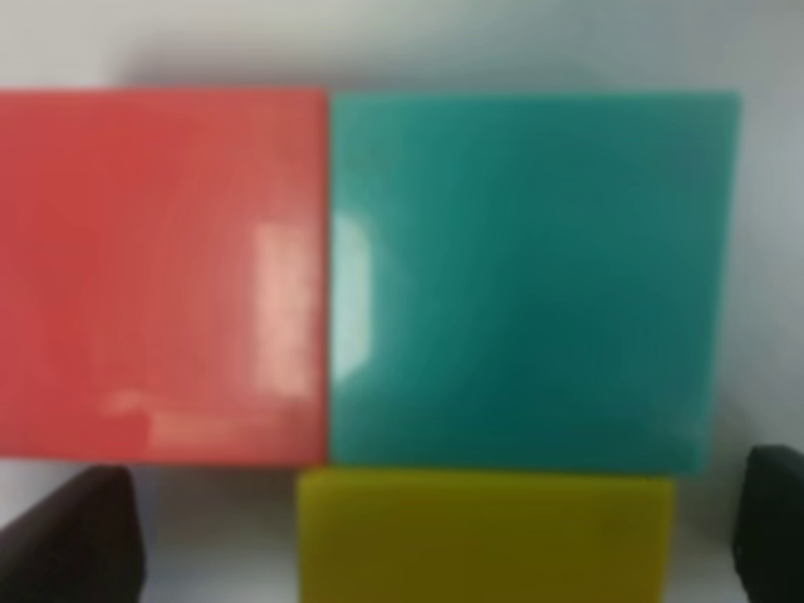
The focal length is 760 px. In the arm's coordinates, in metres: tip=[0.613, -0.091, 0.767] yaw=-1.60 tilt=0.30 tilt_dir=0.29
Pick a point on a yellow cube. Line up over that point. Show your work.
Yellow cube: pixel (390, 537)
Spot straight below the gripper: (420, 492)
Offset right in the image ≈ -0.003 m
Offset up in the image ≈ 0.005 m (measured parallel to the ground, though from here the point appears below the landing spot)
Image right, in the arm's axes = (cos(yaw), sin(yaw)) = (cos(-1.60), sin(-1.60)) = (-0.029, -1.000)
Image up, in the arm's axes = (-sin(yaw), cos(yaw)) = (1.000, -0.029)
Move = offset right × image right + offset up × image up = -0.003 × (-0.029, -1.000) + 0.005 × (1.000, -0.029) = (0.005, 0.003) m
Goal = tip + move = (0.613, -0.091) + (0.005, 0.003) = (0.618, -0.088) m
Distance to move = √(0.005² + 0.003²) = 0.006 m
Lined up already (within 0.02 m)? 0.006 < 0.02, so yes
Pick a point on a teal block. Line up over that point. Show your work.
Teal block: pixel (529, 241)
Spot straight below the gripper: (420, 492)
Offset right in the image ≈ 0.013 m
Offset up in the image ≈ 0.040 m
Image right, in the arm's axes = (cos(yaw), sin(yaw)) = (cos(-1.60), sin(-1.60)) = (-0.029, -1.000)
Image up, in the arm's axes = (-sin(yaw), cos(yaw)) = (1.000, -0.029)
Move = offset right × image right + offset up × image up = 0.013 × (-0.029, -1.000) + 0.040 × (1.000, -0.029) = (0.040, -0.014) m
Goal = tip + move = (0.613, -0.091) + (0.040, -0.014) = (0.653, -0.105) m
Distance to move = √(0.040² + (-0.014)²) = 0.042 m
Lined up already (within 0.02 m)? 0.042 ≥ 0.02, so no
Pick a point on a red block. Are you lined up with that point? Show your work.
Red block: pixel (163, 212)
Spot straight below the gripper: (420, 492)
Offset right in the image ≈ -0.028 m
Offset up in the image ≈ 0.043 m
Image right, in the arm's axes = (cos(yaw), sin(yaw)) = (cos(-1.60), sin(-1.60)) = (-0.029, -1.000)
Image up, in the arm's axes = (-sin(yaw), cos(yaw)) = (1.000, -0.029)
Move = offset right × image right + offset up × image up = -0.028 × (-0.029, -1.000) + 0.043 × (1.000, -0.029) = (0.044, 0.027) m
Goal = tip + move = (0.613, -0.091) + (0.044, 0.027) = (0.657, -0.064) m
Distance to move = √(0.044² + 0.027²) = 0.052 m
Lined up (within 0.02 m)? 0.052 ≥ 0.02, so no
